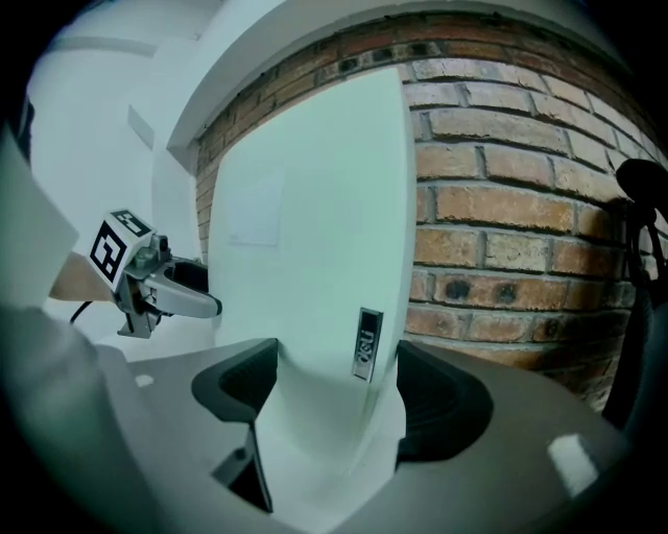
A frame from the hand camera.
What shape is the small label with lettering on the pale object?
It is a narrow rectangle.
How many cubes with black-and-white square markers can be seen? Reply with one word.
One
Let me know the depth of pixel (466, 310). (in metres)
0.187
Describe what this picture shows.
A gripper's black jaws are around the near end of a pale, flat object with a small dark label, with a brick wall behind it and another gripper on the left.
